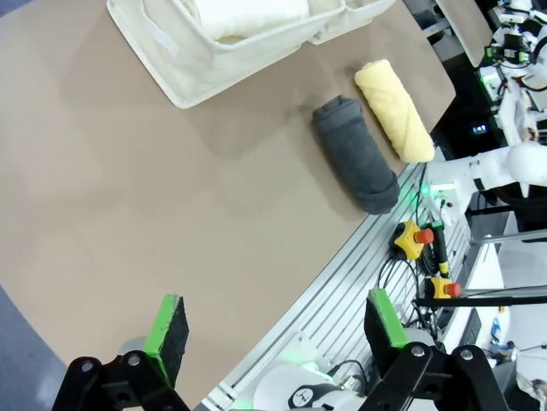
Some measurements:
farther one between the point at x=273, y=228 and the point at x=383, y=79	the point at x=383, y=79
more remote of the point at x=118, y=43 and the point at x=532, y=155	the point at x=532, y=155
the point at x=228, y=147 distance from lens	44.1 centimeters
depth to the point at x=512, y=299	54.6 centimeters
the point at x=108, y=57 observed depth	36.1 centimeters
